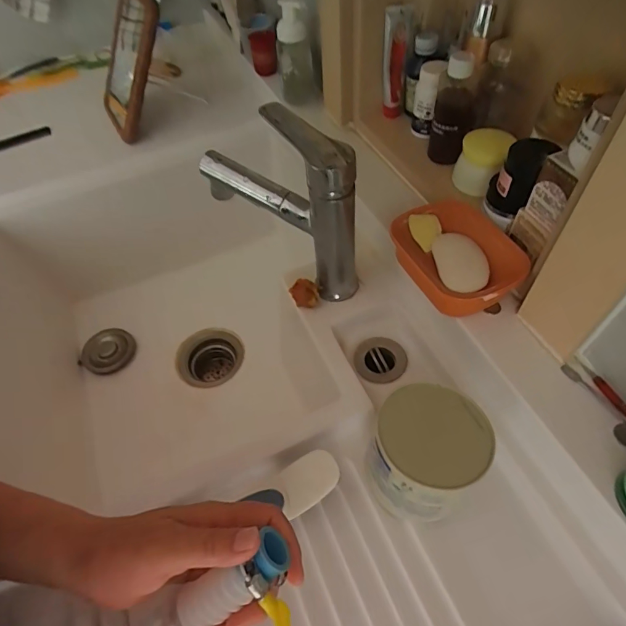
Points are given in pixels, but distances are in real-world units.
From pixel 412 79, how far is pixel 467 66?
108 millimetres

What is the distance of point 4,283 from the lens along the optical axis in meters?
0.68

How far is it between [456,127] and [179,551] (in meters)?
0.49

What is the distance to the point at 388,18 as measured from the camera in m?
0.50

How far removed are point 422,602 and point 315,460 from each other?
13.9cm

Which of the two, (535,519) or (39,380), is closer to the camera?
(535,519)

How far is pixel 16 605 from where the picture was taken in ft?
1.12

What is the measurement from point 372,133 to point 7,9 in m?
0.71

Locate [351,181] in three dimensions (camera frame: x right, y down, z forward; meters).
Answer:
(0.035, -0.118, 0.376)

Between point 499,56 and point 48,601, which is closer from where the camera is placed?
point 48,601

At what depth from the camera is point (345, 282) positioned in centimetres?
50.0

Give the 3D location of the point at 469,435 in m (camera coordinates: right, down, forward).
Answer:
(0.123, 0.096, 0.331)

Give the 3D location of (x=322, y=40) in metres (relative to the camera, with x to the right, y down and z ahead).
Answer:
(0.013, -0.380, 0.585)

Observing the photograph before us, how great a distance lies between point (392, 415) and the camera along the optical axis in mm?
339

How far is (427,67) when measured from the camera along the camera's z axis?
52.1cm

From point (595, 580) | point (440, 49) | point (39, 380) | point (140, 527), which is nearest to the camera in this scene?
point (140, 527)

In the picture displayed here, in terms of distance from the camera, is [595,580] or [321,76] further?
[321,76]

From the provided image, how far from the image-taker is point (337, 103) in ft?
2.09

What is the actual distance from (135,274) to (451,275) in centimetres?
59.5

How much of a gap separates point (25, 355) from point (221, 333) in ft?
1.05

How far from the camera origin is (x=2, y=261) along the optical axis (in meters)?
0.67

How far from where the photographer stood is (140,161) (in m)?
0.69

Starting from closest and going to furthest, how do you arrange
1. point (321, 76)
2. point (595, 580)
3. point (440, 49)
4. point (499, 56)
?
1. point (595, 580)
2. point (499, 56)
3. point (440, 49)
4. point (321, 76)
